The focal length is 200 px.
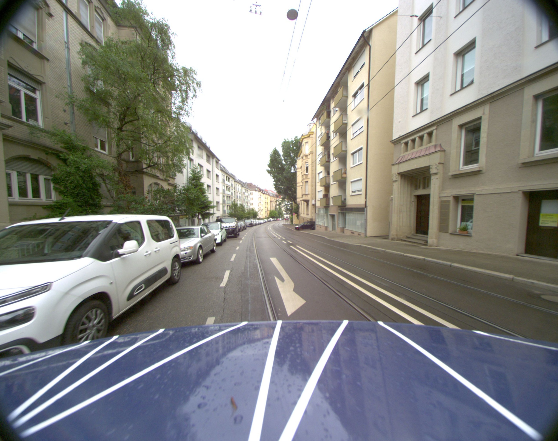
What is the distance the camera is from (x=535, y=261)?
6.49 meters

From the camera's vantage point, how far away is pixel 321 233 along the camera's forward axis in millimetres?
22274

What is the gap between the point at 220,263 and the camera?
25.9ft

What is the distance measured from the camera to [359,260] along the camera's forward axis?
798 centimetres

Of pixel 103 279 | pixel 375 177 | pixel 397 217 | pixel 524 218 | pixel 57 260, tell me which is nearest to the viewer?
pixel 103 279

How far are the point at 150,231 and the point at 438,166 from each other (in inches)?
472

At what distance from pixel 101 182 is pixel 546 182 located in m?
20.8

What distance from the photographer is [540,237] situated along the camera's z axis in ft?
21.5

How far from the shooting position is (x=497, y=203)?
7395 millimetres

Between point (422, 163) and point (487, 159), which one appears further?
point (422, 163)

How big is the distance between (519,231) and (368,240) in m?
7.95

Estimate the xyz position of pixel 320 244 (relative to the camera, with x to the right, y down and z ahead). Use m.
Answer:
(2.72, 1.45, 13.15)

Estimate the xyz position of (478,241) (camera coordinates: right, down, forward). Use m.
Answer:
(8.11, 0.75, 8.01)

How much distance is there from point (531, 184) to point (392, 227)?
257 inches

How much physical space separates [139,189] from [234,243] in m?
8.35

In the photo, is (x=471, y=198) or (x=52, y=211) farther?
(x=52, y=211)

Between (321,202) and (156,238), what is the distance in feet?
75.7

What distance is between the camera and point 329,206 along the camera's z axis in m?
24.5

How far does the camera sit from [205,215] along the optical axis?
27.4 metres

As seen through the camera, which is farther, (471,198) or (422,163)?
(422,163)

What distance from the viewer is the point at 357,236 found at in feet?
56.0

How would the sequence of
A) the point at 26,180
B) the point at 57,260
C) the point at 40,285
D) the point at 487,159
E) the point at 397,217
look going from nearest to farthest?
the point at 40,285, the point at 57,260, the point at 487,159, the point at 26,180, the point at 397,217

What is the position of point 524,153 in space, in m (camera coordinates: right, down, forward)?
(8.35, -2.37, 6.69)
